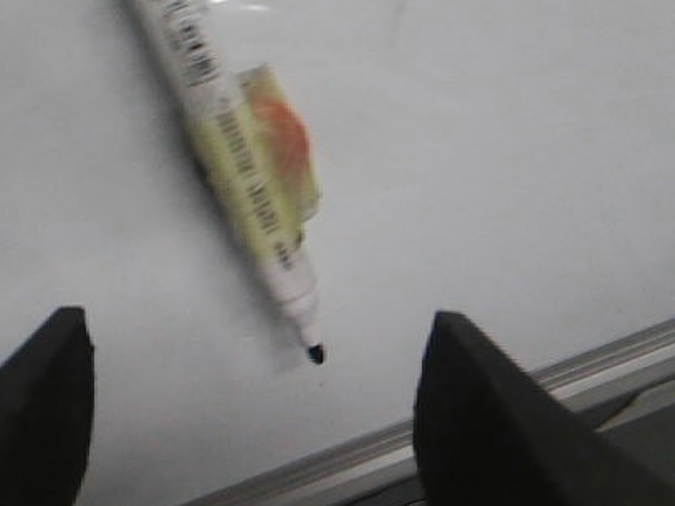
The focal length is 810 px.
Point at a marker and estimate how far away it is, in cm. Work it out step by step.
Pixel: (214, 106)
Opposite edges: (196, 152), (256, 125)
Apparent size = √((256 - 196)² + (152 - 125)²) = 66 px
Physical size ≈ 1.7 cm
Distance = focal length × physical size / apparent size = 810 × 1.7 / 66 = 20.9 cm
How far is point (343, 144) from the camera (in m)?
0.231
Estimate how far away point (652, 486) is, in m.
0.075
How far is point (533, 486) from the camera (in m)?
0.076
